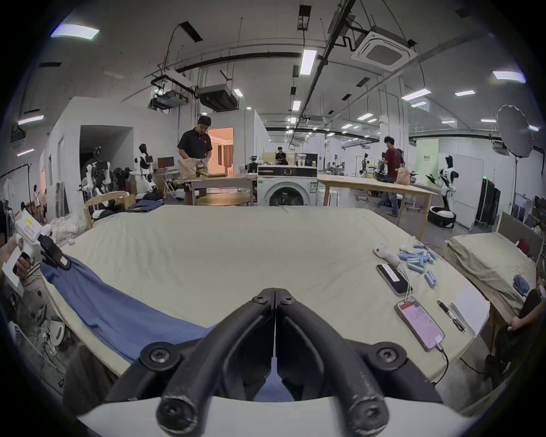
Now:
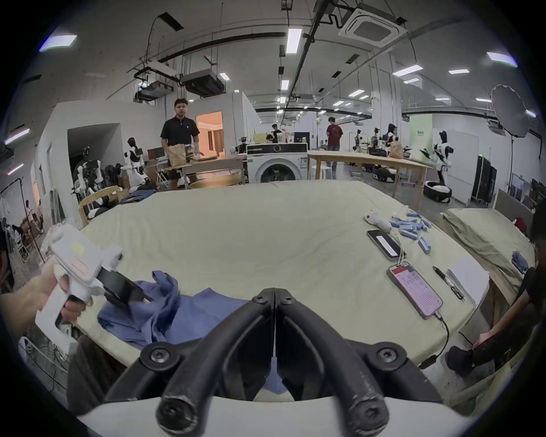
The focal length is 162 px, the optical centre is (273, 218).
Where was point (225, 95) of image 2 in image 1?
[238, 111]
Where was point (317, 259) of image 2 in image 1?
[330, 294]
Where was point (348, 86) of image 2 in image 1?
[357, 109]
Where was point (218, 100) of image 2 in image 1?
[231, 116]
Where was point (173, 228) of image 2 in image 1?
[182, 247]
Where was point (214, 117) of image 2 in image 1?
[226, 132]
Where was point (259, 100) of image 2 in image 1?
[270, 119]
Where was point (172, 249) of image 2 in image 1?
[181, 272]
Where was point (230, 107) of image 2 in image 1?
[241, 124]
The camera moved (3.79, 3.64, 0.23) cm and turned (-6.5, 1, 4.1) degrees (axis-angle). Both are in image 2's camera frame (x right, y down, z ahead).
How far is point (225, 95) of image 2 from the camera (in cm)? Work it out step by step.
In image 1: (238, 111)
Lens distortion: too large to triangulate
Estimated depth ≈ 492.1 cm
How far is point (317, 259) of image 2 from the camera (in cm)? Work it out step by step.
In image 1: (330, 294)
Lens distortion: too large to triangulate
Estimated depth ≈ 38.3 cm
